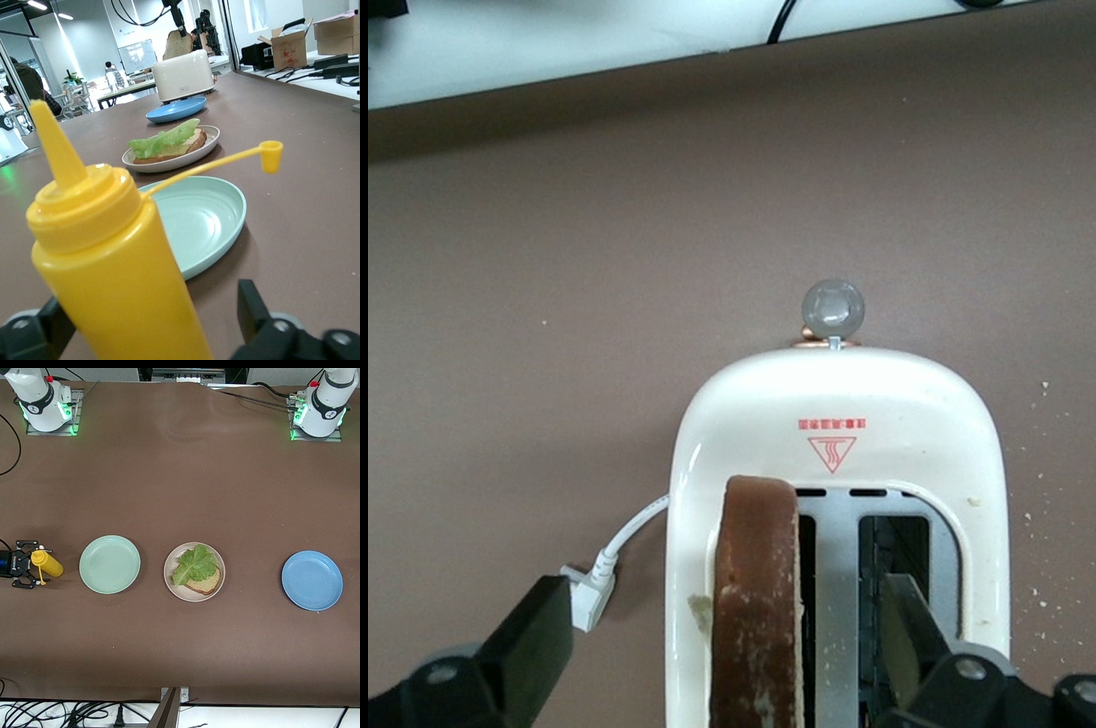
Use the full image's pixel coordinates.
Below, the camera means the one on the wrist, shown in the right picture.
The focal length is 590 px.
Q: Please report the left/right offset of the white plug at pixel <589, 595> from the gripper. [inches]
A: left: 3.8 in
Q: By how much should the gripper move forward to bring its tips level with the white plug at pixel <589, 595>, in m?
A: 0.186 m
